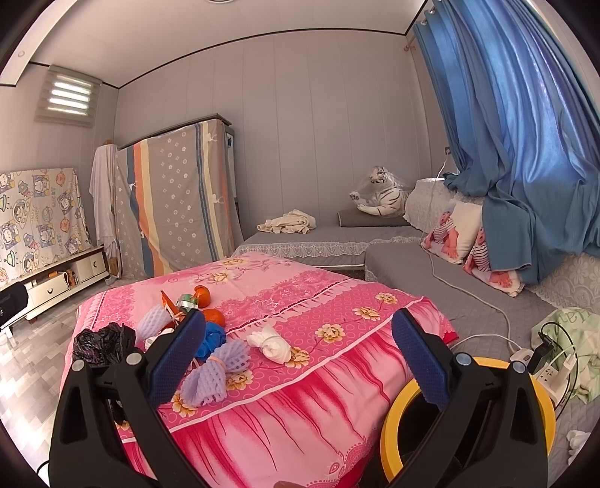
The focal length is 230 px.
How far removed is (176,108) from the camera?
2.303 metres

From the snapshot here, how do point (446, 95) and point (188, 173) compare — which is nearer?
point (446, 95)

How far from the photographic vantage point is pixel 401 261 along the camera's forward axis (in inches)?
44.06

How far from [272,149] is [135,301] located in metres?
2.232

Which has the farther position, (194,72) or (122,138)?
(122,138)

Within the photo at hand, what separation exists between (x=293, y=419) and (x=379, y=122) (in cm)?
271.8

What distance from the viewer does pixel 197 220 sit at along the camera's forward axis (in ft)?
6.823

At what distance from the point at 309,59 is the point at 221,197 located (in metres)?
1.952

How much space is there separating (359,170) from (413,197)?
2.153ft

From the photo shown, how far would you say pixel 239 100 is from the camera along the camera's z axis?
2.265m

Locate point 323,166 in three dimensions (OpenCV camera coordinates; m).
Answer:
(0.251, -0.838, 2.391)

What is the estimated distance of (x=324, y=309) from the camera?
17.50 inches

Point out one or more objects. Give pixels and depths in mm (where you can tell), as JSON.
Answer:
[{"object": "white tied wad", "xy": [272, 344], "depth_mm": 299}, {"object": "black bag", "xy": [99, 344]}, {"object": "purple foam net", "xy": [214, 372]}, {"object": "yellow-rimmed bin", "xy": [390, 432], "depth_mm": 189}, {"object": "blue curtain", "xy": [525, 131]}]

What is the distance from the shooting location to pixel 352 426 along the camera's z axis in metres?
0.213

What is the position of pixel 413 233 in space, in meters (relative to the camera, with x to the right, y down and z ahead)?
(0.933, -0.086, 1.735)

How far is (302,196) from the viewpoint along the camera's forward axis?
2.472m

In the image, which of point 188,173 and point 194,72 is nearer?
point 188,173

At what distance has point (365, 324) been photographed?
376 mm
